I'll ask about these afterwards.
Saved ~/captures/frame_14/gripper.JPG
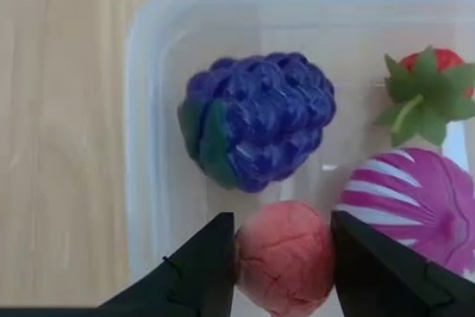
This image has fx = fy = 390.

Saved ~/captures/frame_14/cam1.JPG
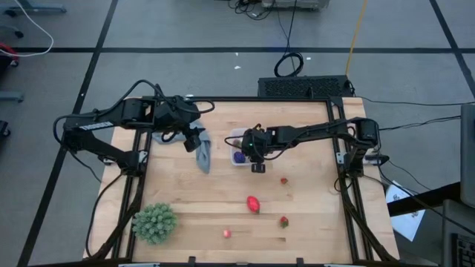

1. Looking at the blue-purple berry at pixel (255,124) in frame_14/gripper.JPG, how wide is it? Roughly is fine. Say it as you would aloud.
fifty-five millimetres
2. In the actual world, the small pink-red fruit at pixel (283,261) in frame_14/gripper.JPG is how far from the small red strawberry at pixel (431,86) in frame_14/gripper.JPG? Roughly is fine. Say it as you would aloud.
ninety-seven millimetres
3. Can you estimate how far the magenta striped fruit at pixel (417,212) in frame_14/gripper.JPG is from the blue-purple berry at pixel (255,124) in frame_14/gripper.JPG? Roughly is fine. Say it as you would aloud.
sixty-two millimetres
